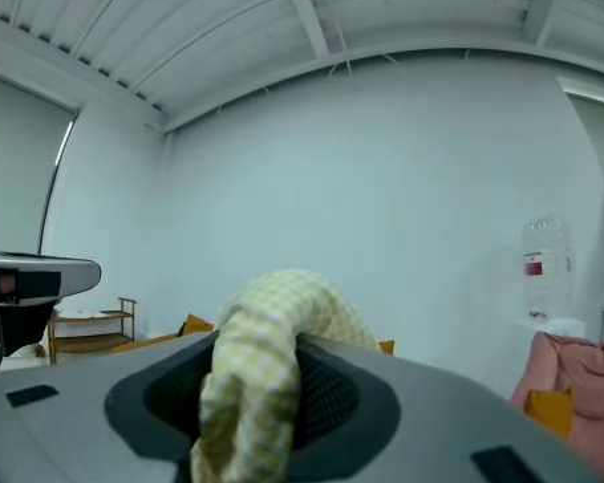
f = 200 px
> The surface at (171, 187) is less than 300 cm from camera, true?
Yes
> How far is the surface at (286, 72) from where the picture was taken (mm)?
1283 mm
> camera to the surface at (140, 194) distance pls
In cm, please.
151.3 cm
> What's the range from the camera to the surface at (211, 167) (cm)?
155.3 cm
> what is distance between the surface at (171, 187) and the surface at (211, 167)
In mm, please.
525 mm
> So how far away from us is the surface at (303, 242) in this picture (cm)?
126.7 cm
